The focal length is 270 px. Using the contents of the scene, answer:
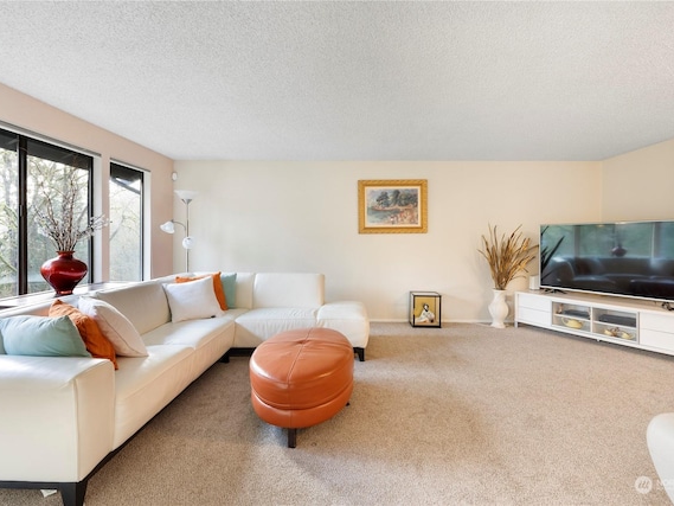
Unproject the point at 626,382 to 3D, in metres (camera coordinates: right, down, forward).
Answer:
(2.38, 1.06, 2.17)

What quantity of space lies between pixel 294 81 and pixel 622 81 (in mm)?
2331

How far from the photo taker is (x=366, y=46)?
5.29ft

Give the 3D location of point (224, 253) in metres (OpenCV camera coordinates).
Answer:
(-1.64, 0.00, 4.03)

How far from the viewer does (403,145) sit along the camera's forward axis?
3237 mm

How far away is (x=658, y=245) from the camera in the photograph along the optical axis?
8.91 ft

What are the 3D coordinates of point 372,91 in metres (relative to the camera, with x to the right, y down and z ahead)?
(0.28, -1.24, 2.09)

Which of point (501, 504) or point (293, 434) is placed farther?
point (293, 434)

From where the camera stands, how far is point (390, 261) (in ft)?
12.9

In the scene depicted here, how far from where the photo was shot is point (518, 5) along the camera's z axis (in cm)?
131

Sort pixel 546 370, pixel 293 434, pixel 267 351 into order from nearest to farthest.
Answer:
1. pixel 293 434
2. pixel 267 351
3. pixel 546 370

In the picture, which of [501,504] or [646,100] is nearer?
[501,504]

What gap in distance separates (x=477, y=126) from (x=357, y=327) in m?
2.34

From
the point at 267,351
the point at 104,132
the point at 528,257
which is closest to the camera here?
the point at 267,351

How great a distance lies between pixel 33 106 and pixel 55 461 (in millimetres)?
2736

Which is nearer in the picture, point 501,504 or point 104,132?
point 501,504

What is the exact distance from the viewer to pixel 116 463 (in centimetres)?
145

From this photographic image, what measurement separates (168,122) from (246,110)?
91 centimetres

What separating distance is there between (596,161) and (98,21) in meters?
5.41

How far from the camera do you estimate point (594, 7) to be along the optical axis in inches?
51.7

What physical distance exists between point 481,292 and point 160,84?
4.28 meters

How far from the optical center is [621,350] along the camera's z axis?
280cm

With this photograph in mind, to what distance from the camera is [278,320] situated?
2.69 metres
